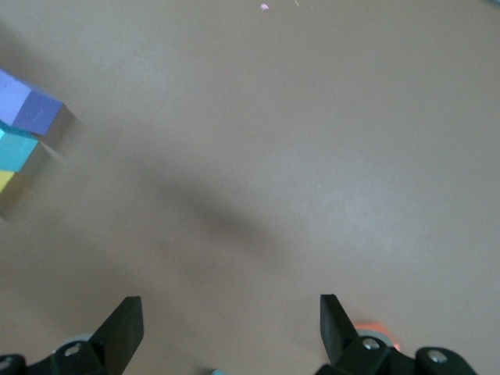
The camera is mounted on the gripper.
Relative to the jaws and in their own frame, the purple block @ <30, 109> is 0.30 metres to the left, 0.14 metres up and 0.28 metres forward.
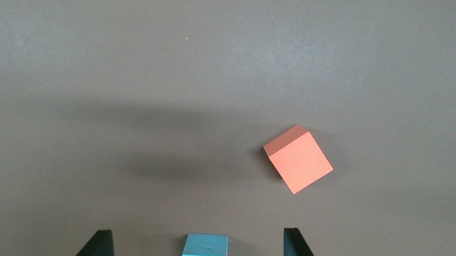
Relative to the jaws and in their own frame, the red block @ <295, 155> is 0.11 metres to the right, 0.00 metres up and 0.20 metres forward.
